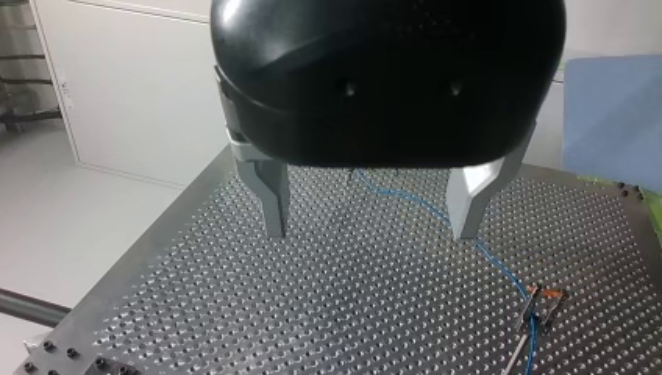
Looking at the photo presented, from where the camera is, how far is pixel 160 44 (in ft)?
5.071

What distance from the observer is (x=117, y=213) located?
1.844m

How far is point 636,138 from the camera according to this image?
1086 mm

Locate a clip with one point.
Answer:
(540,299)

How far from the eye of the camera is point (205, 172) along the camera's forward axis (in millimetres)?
867

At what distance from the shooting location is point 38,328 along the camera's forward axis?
4.847ft

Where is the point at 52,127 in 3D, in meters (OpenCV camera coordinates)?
(-1.378, -0.363, 2.310)

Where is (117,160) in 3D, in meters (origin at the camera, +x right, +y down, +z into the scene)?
(-0.888, -0.171, 1.935)

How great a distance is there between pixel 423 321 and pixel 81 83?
1.638 meters

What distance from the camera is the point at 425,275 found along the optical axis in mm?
702

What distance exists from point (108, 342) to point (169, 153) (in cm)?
137.2

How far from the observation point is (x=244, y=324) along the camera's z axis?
604 mm

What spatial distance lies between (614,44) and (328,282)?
97.4 centimetres

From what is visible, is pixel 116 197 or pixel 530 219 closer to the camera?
pixel 530 219

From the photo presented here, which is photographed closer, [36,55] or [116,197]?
[116,197]

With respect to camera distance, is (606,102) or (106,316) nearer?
(106,316)

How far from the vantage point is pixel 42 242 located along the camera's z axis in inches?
66.59

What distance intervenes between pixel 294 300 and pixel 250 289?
0.206 ft

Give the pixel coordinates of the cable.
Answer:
[503, 269]
